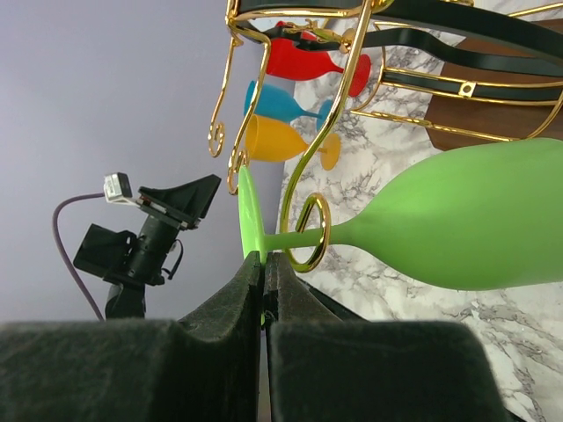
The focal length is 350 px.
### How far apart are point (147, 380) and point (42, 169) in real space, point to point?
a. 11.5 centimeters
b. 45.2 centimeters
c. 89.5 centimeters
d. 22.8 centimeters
c.

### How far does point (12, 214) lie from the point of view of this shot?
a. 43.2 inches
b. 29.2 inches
b.

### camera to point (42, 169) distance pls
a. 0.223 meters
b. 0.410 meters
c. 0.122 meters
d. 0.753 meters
d.

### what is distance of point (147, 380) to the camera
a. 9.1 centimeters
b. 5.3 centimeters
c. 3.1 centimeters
c.

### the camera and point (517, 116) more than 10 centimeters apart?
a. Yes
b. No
a.

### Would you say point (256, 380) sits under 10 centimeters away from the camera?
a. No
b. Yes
b.

